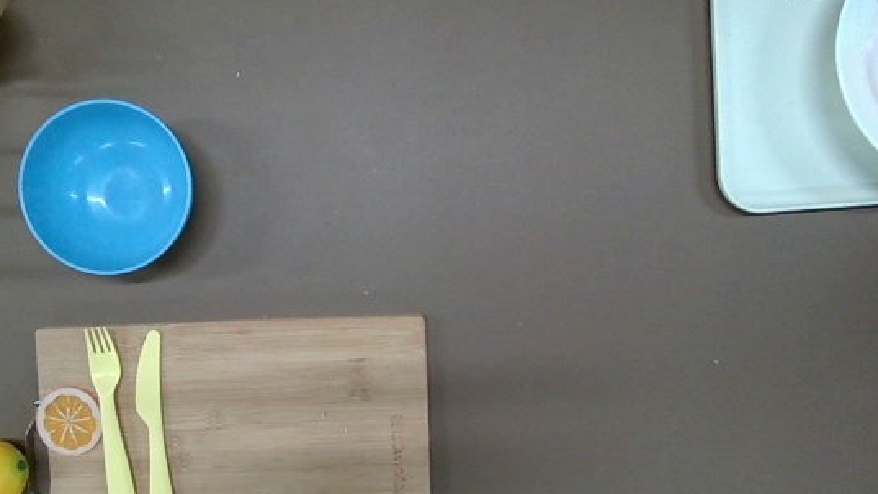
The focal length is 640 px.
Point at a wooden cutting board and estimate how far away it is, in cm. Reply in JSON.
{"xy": [295, 417], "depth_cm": 53.4}
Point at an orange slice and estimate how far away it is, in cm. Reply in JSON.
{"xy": [66, 414], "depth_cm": 53.1}
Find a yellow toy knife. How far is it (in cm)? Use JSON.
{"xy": [146, 386], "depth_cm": 53.1}
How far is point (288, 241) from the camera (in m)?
0.541
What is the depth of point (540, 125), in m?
0.535
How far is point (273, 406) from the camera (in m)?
0.534
